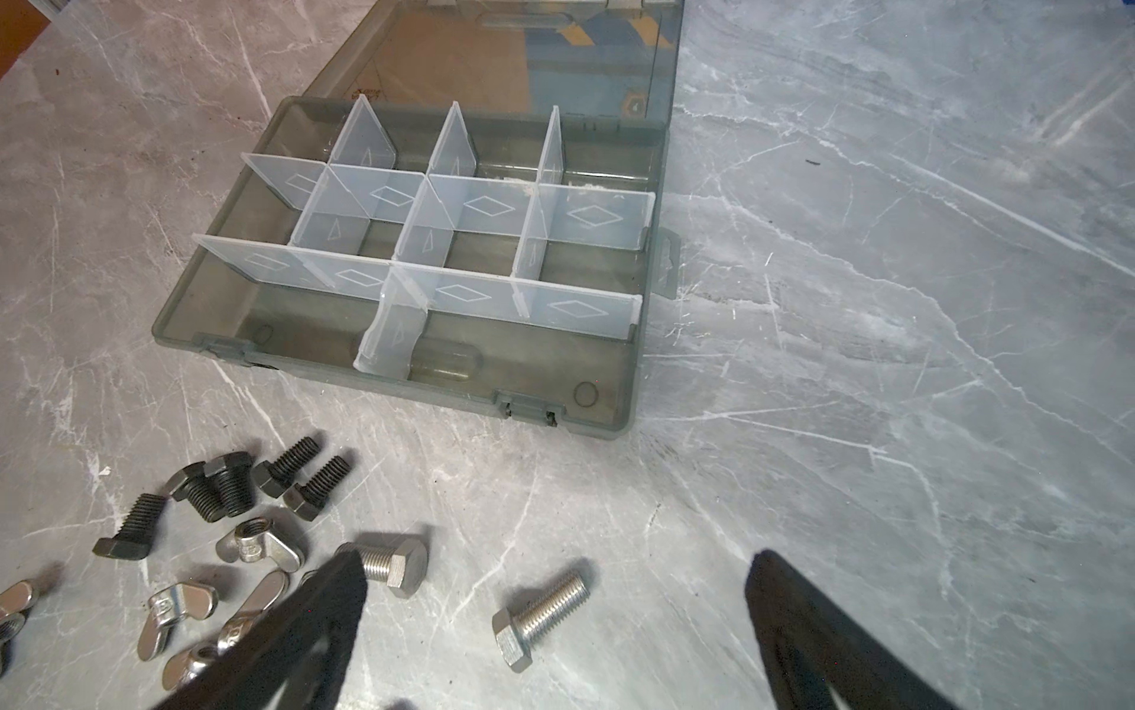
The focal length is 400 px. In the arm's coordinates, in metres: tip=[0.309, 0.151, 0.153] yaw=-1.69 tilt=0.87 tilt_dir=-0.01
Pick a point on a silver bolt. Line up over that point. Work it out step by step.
Silver bolt: pixel (518, 629)
Spot straight below the gripper: (582, 542)
Error right in the image ≈ -0.032 m
Error up in the image ≈ -0.036 m
Image right, in the arm's axes = (cos(yaw), sin(yaw)) = (cos(-1.69), sin(-1.69)) = (-0.119, -0.993)
Image up, in the arm's axes = (-sin(yaw), cos(yaw)) = (0.993, -0.119)
Move = error right * image right + error up * image up = -0.032 * (-0.119, -0.993) + (-0.036) * (0.993, -0.119) = (-0.032, 0.036) m
Goal = tip + move = (0.309, 0.151) + (-0.032, 0.036) = (0.277, 0.187) m
Distance to move = sqrt((-0.032)^2 + 0.036^2) = 0.048 m
Lined up before moving (within 0.02 m)? 0.048 >= 0.02, so no
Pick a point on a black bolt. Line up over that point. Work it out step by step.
Black bolt: pixel (273, 474)
Spot straight below the gripper: (582, 542)
Error right in the image ≈ -0.186 m
Error up in the image ≈ 0.035 m
Image right, in the arm's axes = (cos(yaw), sin(yaw)) = (cos(-1.69), sin(-1.69)) = (-0.119, -0.993)
Image up, in the arm's axes = (-sin(yaw), cos(yaw)) = (0.993, -0.119)
Move = error right * image right + error up * image up = -0.186 * (-0.119, -0.993) + 0.035 * (0.993, -0.119) = (0.057, 0.181) m
Goal = tip + move = (0.309, 0.151) + (0.057, 0.181) = (0.366, 0.332) m
Distance to move = sqrt(0.057^2 + 0.181^2) = 0.190 m
Lined up before moving (within 0.02 m)? 0.190 >= 0.02, so no
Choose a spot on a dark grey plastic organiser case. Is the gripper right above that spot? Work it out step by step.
Dark grey plastic organiser case: pixel (439, 252)
Spot straight below the gripper: (582, 542)
Error right in the image ≈ -0.096 m
Error up in the image ≈ 0.178 m
Image right, in the arm's axes = (cos(yaw), sin(yaw)) = (cos(-1.69), sin(-1.69)) = (-0.119, -0.993)
Image up, in the arm's axes = (-sin(yaw), cos(yaw)) = (0.993, -0.119)
Move = error right * image right + error up * image up = -0.096 * (-0.119, -0.993) + 0.178 * (0.993, -0.119) = (0.188, 0.074) m
Goal = tip + move = (0.309, 0.151) + (0.188, 0.074) = (0.497, 0.225) m
Distance to move = sqrt(0.188^2 + 0.074^2) = 0.202 m
Lined up (within 0.02 m)? 0.202 >= 0.02, so no
